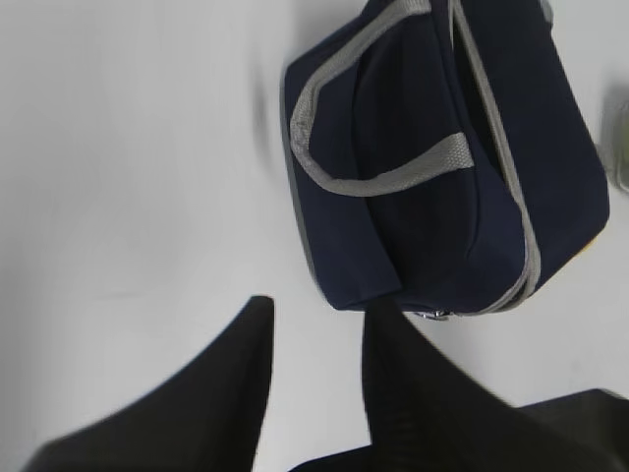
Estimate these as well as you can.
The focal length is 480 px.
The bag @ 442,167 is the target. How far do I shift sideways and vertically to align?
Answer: right: 0.072m, up: 0.002m
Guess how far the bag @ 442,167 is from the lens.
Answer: about 0.285m
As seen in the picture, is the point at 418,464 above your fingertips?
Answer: no
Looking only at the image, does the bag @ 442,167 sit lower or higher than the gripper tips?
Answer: higher
